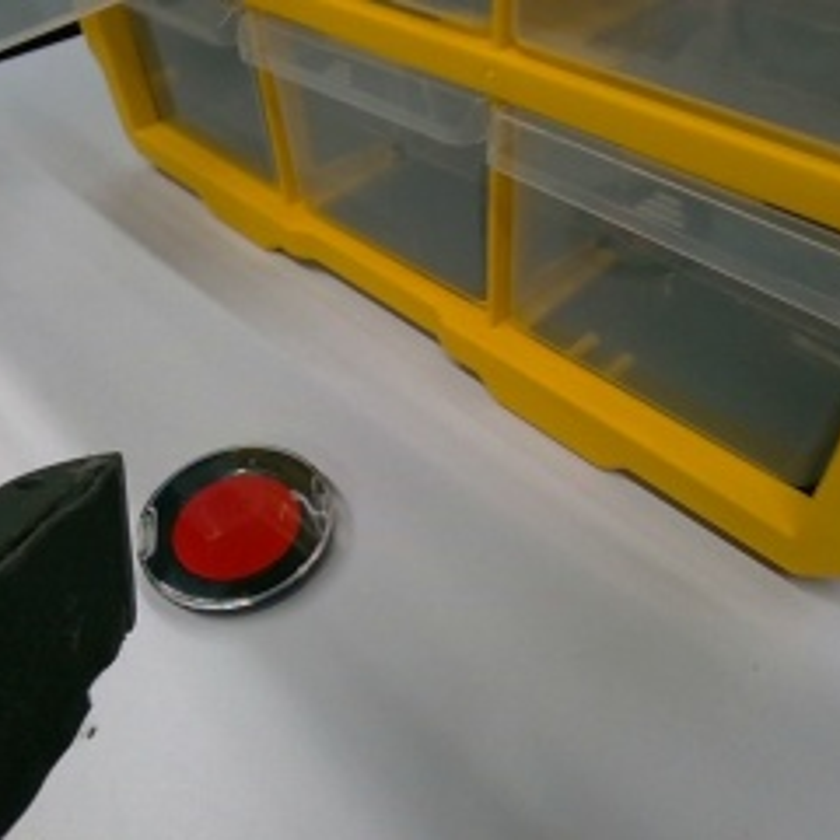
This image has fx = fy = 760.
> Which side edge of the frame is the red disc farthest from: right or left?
right
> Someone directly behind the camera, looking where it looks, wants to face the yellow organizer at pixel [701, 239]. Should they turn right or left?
right
